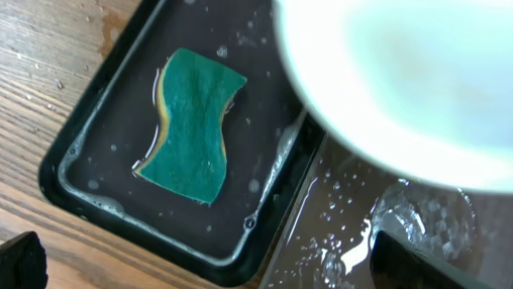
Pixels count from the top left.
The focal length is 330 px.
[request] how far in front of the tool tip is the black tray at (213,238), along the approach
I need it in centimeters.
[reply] 15.0
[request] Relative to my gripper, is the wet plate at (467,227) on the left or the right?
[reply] right
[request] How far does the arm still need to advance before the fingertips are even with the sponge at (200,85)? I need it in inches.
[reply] 7.5
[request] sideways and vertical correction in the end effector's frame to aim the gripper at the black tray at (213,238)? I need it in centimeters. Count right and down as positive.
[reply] 0.5, 14.1
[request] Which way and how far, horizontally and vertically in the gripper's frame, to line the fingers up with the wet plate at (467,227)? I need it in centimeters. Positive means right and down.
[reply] 28.2, 17.6
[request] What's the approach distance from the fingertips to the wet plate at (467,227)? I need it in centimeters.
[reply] 20.2
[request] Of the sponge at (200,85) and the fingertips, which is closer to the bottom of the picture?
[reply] the fingertips
